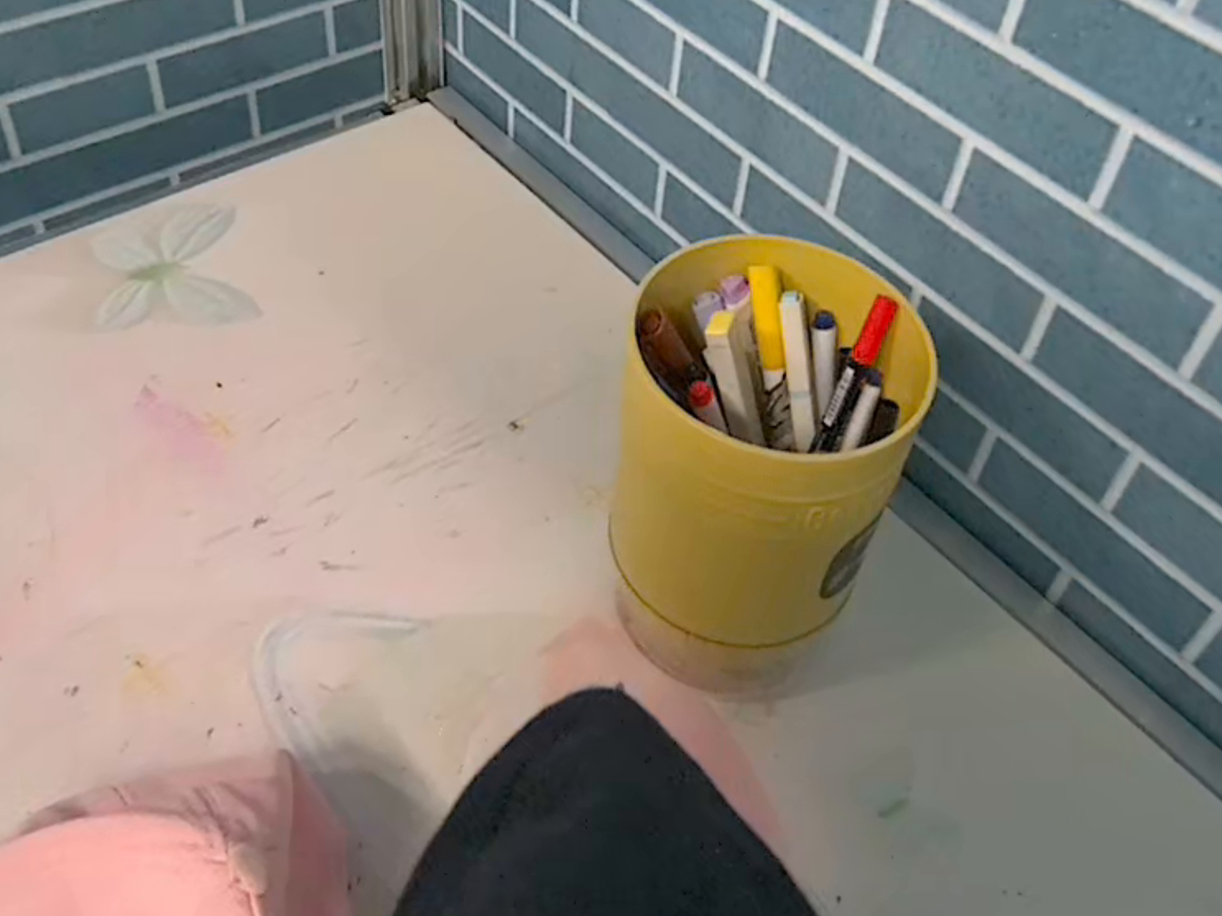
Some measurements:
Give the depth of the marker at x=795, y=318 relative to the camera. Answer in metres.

0.453

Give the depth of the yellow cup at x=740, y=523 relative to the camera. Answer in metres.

0.410

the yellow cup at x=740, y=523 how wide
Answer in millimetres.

102

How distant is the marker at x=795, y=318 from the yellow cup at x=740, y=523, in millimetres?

89

